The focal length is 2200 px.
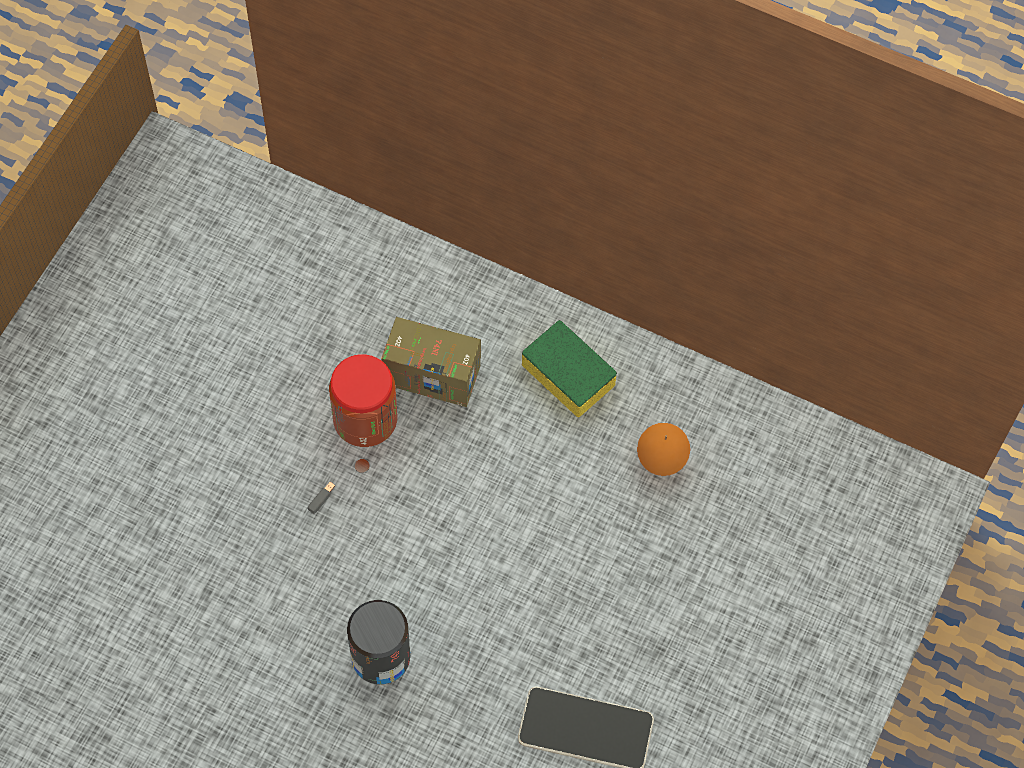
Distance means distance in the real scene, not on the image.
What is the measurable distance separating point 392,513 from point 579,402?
11.12 inches

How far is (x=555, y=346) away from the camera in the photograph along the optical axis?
2.895m

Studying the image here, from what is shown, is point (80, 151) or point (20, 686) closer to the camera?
point (20, 686)

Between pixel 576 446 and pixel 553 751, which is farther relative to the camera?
pixel 576 446

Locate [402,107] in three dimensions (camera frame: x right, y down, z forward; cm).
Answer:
(-16.7, -42.2, 334.7)

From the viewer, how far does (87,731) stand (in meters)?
2.697

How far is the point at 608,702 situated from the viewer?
107.00 inches

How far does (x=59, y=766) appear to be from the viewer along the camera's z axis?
2.678 meters

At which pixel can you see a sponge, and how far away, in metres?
(568,368), 2.881 metres

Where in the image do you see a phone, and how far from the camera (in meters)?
[585,728], 2.701 meters

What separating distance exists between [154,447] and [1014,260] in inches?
45.90

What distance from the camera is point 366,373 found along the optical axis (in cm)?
278.8

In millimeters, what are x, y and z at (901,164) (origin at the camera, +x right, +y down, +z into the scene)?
(508, -287, 2866)

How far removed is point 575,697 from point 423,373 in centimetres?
46.3

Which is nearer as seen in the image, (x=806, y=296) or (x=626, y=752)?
(x=626, y=752)

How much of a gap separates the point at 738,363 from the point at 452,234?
51.7 cm

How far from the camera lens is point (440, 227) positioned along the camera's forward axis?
142.66 inches

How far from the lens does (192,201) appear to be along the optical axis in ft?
9.930

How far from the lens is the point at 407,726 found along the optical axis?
2707 millimetres
